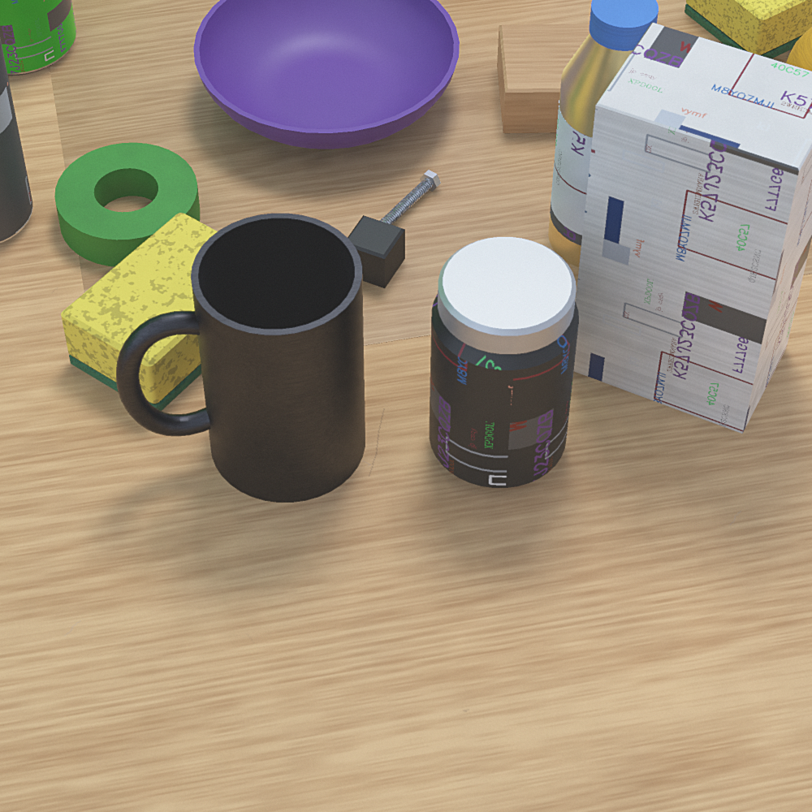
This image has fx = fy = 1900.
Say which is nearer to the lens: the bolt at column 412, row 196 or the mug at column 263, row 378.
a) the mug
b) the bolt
a
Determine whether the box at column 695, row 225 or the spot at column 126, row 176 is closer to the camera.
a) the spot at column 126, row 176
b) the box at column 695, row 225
b
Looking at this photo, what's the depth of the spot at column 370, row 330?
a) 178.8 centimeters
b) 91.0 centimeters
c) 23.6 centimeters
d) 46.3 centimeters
b
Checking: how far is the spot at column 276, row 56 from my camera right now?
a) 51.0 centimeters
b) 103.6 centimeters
b
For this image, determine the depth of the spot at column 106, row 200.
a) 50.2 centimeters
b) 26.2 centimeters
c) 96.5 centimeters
c
